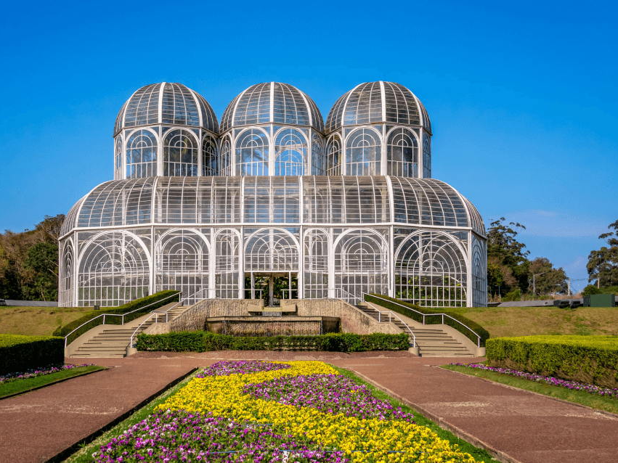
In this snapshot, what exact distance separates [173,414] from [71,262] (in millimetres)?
32569

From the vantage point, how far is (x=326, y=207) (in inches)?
1618

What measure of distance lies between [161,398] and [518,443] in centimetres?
828

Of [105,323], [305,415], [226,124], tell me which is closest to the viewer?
[305,415]

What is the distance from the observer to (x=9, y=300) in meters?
65.4

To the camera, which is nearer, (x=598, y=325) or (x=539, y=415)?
(x=539, y=415)

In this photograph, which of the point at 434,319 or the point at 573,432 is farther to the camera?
the point at 434,319

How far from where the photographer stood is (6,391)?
592 inches

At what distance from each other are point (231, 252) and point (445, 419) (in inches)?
1155

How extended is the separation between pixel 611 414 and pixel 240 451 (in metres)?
8.21

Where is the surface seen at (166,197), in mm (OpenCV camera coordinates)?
(-9656, -2343, 41353)

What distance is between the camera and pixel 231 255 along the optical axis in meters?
40.4

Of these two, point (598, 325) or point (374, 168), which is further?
point (374, 168)

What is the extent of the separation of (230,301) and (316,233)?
941 centimetres

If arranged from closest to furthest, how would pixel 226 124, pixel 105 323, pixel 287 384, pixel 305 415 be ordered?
pixel 305 415 < pixel 287 384 < pixel 105 323 < pixel 226 124

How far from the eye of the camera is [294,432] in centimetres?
1082

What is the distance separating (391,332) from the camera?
29242 mm

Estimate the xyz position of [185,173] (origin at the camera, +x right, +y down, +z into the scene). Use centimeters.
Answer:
(-986, -461, 4873)

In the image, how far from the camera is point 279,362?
837 inches

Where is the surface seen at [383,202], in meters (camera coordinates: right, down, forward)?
(4.94, -1.96, 41.16)

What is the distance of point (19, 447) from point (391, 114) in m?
42.3

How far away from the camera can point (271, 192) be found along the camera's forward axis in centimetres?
4166

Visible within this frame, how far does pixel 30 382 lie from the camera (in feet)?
55.3
